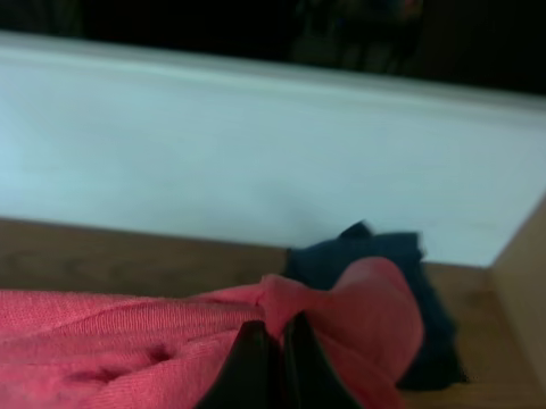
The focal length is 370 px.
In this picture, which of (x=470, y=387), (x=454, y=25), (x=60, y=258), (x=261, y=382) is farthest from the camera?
(x=60, y=258)

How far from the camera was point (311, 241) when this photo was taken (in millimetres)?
794

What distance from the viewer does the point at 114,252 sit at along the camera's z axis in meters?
0.763

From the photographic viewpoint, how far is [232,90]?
575 mm

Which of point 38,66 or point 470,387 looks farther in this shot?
point 470,387

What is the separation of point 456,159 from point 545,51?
0.672 ft

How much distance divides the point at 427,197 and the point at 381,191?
0.089 metres

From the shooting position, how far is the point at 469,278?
2.633 feet

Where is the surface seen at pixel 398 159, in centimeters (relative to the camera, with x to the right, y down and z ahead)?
(22.1, -7.9, 64.7)

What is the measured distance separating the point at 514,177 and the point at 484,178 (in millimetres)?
54

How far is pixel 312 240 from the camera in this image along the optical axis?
0.792 m

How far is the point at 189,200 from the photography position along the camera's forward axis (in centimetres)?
72.9

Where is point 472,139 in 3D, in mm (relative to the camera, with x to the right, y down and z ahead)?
(335, -110, 615)

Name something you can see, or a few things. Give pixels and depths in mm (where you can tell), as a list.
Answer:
- white wall (198, 148): 646 mm
- shirt (84, 334)

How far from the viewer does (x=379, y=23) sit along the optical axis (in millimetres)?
550

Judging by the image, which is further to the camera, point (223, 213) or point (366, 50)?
point (223, 213)

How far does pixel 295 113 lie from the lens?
23.43 inches

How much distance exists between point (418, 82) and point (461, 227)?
0.325m
